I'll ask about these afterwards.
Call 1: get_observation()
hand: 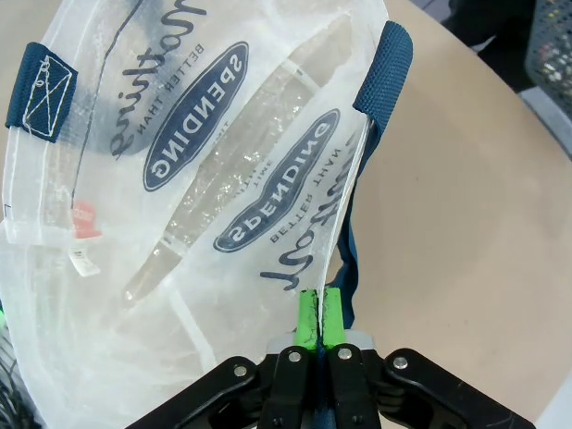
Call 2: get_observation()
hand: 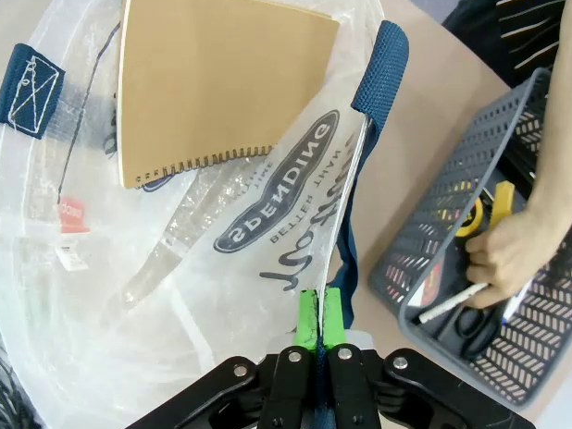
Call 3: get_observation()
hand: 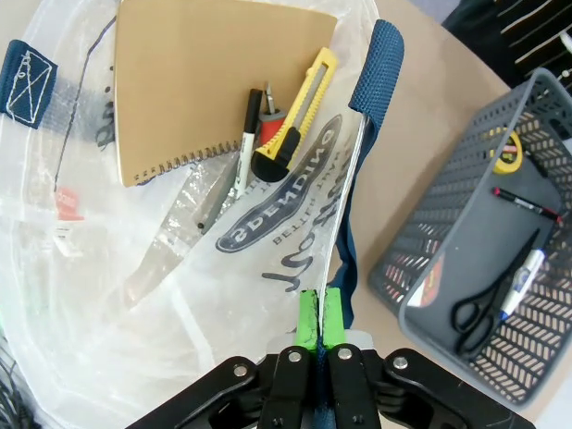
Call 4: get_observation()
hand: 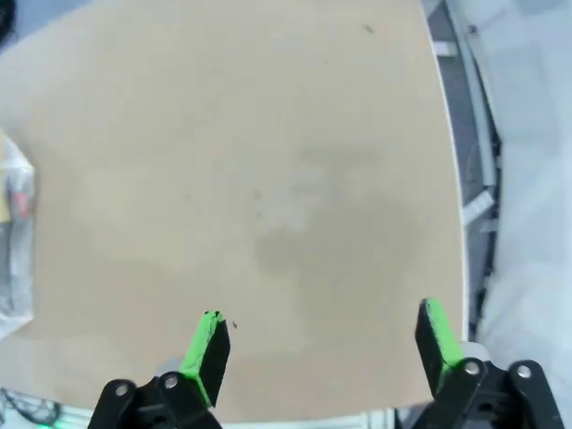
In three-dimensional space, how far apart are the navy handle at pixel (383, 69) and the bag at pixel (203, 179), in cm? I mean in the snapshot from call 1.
approximately 23 centimeters
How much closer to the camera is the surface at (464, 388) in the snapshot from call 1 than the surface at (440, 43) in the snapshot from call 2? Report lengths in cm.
30 centimeters
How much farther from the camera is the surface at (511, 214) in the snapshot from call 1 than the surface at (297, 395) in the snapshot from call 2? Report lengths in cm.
31 centimeters
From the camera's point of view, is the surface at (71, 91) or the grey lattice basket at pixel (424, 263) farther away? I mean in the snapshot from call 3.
the surface at (71, 91)
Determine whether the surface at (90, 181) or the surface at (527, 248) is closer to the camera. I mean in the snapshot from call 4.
the surface at (90, 181)
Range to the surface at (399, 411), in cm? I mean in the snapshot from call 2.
approximately 9 centimeters
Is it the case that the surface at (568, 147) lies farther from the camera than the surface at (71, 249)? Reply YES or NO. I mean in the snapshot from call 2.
NO
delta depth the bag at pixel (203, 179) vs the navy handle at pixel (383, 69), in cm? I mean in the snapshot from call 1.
approximately 20 centimeters
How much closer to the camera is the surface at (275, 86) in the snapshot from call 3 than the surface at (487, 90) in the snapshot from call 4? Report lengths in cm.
80 centimeters
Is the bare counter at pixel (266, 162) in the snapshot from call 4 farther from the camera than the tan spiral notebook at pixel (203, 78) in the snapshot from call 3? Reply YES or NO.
YES
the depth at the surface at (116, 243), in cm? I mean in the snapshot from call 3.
approximately 34 centimeters
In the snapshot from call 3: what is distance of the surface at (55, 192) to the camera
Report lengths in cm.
approximately 33 centimeters
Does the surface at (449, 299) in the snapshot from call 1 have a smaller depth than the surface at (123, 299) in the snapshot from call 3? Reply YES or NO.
NO
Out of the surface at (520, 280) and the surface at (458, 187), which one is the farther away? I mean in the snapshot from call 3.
the surface at (520, 280)
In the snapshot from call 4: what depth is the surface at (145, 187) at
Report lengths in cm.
approximately 37 centimeters
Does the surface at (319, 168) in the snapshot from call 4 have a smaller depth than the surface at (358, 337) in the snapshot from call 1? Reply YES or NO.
NO
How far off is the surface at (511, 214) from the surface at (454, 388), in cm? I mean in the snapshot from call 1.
approximately 41 centimeters
